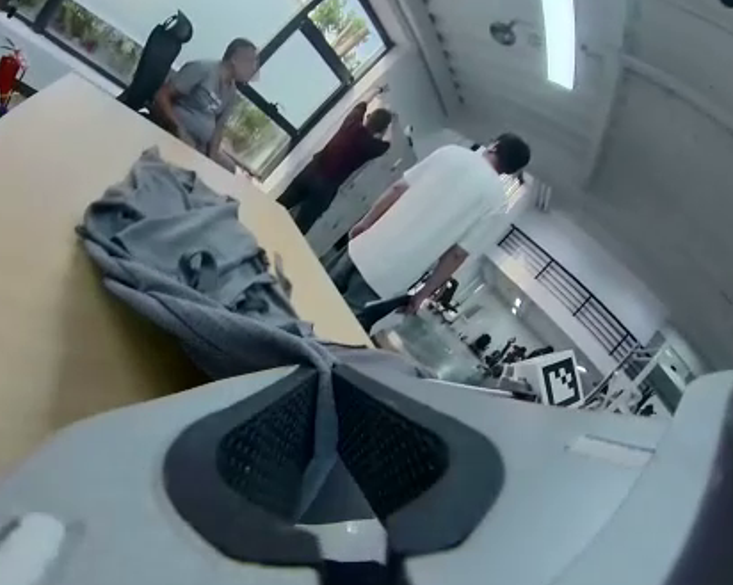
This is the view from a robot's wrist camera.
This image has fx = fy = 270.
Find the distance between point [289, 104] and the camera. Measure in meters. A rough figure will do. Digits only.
2.1
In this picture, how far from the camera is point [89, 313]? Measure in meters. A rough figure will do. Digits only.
0.2
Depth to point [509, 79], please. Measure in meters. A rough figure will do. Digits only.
1.9
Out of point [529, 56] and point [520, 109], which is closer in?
point [529, 56]
